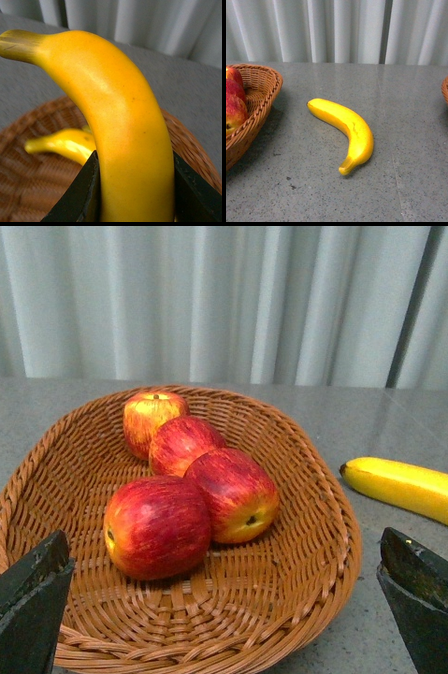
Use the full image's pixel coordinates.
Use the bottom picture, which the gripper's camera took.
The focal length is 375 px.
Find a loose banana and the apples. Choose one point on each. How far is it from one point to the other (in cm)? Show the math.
Loose banana: at (417, 493), depth ≈ 33.2 cm
Apples: at (159, 525), depth ≈ 22.9 cm
Offset in the image plane ≈ 22.4 cm
Depth offset = 33.2 − 22.9 = 10.3 cm
Distance = √(offset in the image plane² + depth offset²) = √(22.4² + 10.3²) = 24.7 cm
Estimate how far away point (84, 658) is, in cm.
15.1
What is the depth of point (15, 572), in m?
0.078
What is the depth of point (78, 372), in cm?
68.5
